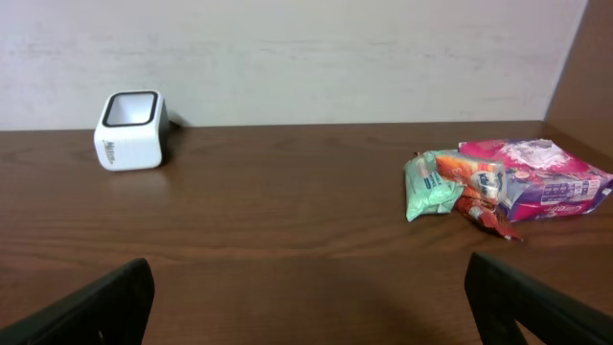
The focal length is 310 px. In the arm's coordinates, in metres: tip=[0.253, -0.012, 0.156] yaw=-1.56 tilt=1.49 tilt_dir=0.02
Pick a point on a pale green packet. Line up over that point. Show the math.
Pale green packet: pixel (433, 192)
Where the gripper would land: below the picture
Offset right in the picture ≈ 0.151 m
Offset up in the picture ≈ 0.246 m
Picture right, in the arm's axes = (cos(yaw), sin(yaw)) = (cos(-1.56), sin(-1.56)) = (0.011, -1.000)
Picture up, in the arm's axes = (-sin(yaw), cos(yaw)) = (1.000, 0.011)
Move = offset right × picture right + offset up × picture up = 0.151 × (0.011, -1.000) + 0.246 × (1.000, 0.011) = (0.248, -0.148) m
New position = tip + move = (0.253, -0.012) + (0.248, -0.148) = (0.501, -0.160) m
Distance to move = √(0.248² + (-0.148)²) = 0.289 m
Lined up before the move (within 0.02 m)? 0.289 ≥ 0.02, so no
